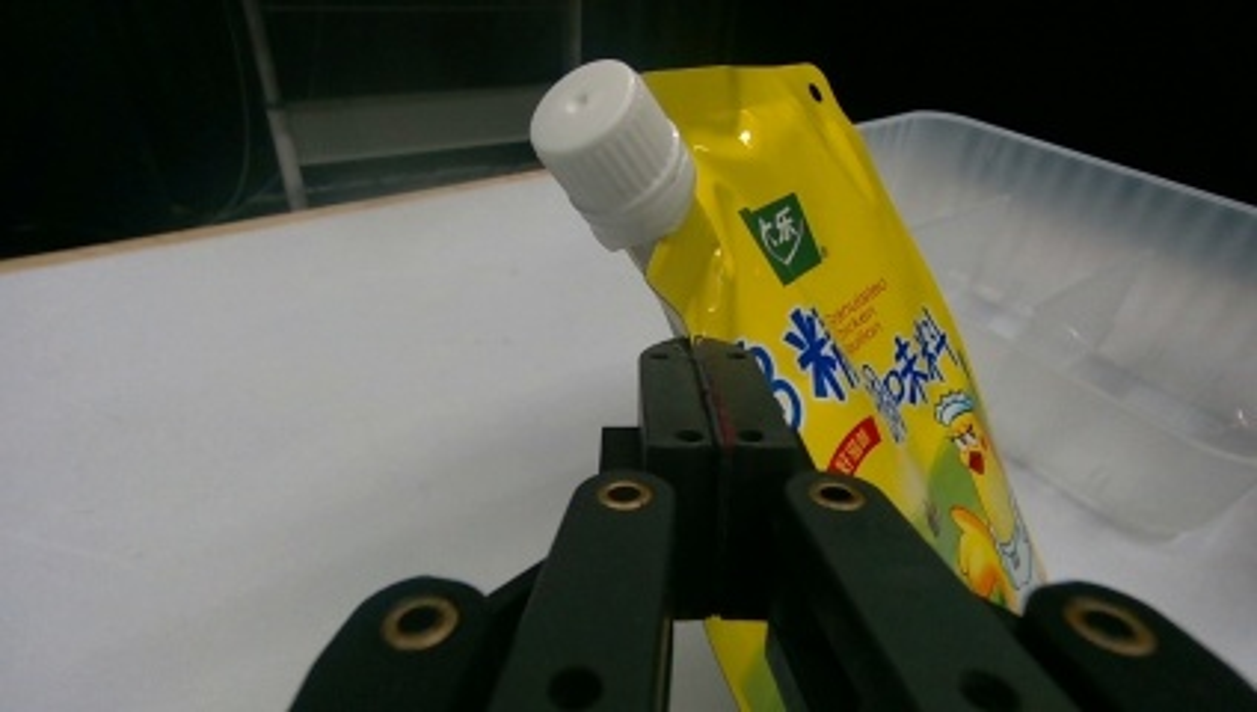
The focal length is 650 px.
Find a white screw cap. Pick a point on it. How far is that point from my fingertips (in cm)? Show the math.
Where the fingertips would meet: pixel (683, 399), depth ≈ 11.4 cm
White screw cap: pixel (609, 146), depth ≈ 11.5 cm
Ahead = object depth - fingertip depth = 11.5 - 11.4 = 0.1 cm
Right of the fingertips ≈ -1.3 cm
Down from the fingertips ≈ -4.5 cm
Distance = √(ahead² + right² + down²) = √(0.1² + (-1.3)² + (-4.5)²) = 4.7 cm
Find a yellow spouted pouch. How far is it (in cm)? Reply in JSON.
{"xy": [727, 185], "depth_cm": 14.2}
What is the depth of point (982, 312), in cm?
37.3
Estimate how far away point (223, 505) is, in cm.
23.2
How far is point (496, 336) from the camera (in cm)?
32.4
